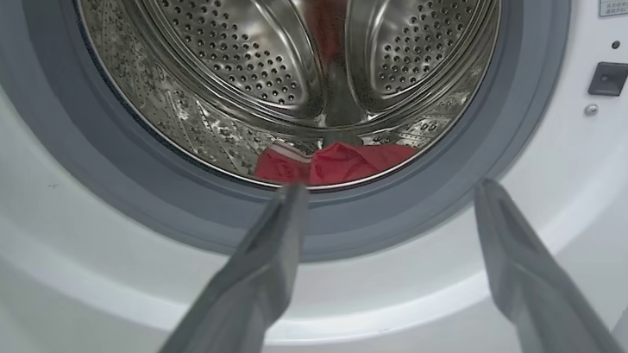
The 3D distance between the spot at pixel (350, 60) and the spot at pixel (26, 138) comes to 49 centimetres.
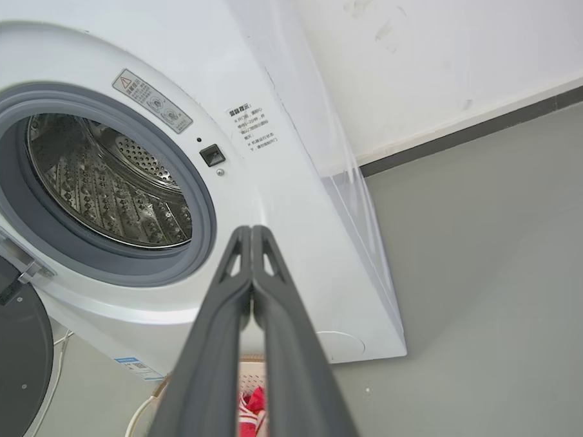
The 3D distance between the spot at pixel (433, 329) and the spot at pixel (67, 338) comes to 126 centimetres.
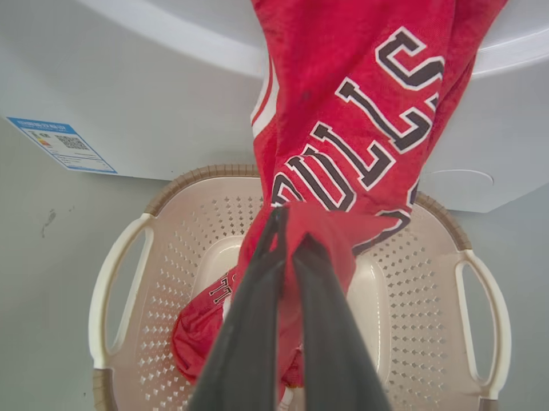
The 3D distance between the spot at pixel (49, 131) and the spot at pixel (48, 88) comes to 8 centimetres.
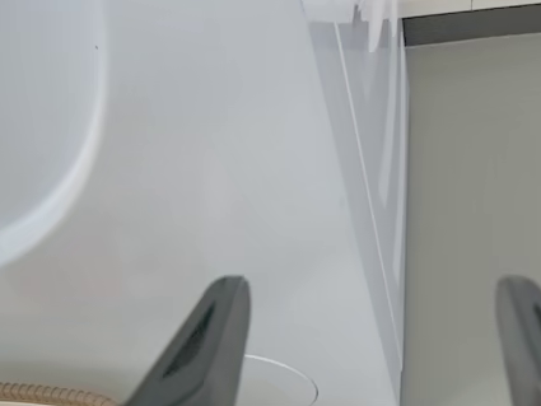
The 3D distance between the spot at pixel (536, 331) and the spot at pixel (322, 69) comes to 20 centimetres.
